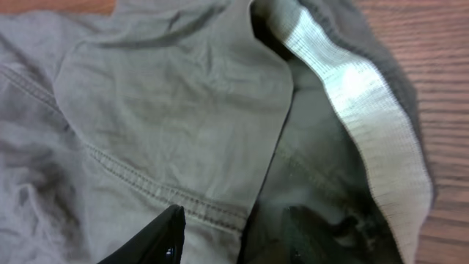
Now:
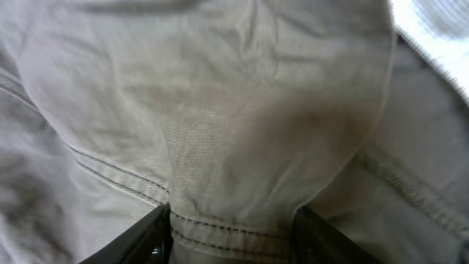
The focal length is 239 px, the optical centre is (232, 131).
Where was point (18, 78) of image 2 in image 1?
[52, 94]
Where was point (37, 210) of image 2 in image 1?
[57, 188]
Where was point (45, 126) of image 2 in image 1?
[67, 129]
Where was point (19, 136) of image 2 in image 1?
[49, 135]
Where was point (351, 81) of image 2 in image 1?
[270, 97]
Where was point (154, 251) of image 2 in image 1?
on the gripper
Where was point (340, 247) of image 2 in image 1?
on the gripper
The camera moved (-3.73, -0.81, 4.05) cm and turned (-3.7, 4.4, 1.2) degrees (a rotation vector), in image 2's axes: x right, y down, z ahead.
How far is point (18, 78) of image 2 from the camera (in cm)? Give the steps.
Match in image 1: (52, 94)
Lens distortion: small
Without the rotation = (52, 94) rotated by (3.7, -4.4, -1.2) degrees = (18, 79)
Parallax in y = 79 - 78 = 1 px, too small to triangulate
Estimated depth ~ 14.9 cm
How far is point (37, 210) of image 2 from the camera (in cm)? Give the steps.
Match in image 1: (57, 188)
Lens distortion: small
Without the rotation = (57, 188) rotated by (3.7, -4.4, -1.2) degrees = (31, 179)
Parallax in y = 179 - 210 = -31 px
Pixels from centre = 179 - 131 = 48 px
Depth = (focal length * move down - pixels from centre * move ahead) / parallax = (239 * (-0.81) - 48 * 4.05) / (-31) = (-193.59 - 194.4) / (-31) = -387.99 / (-31) = 12.5 cm
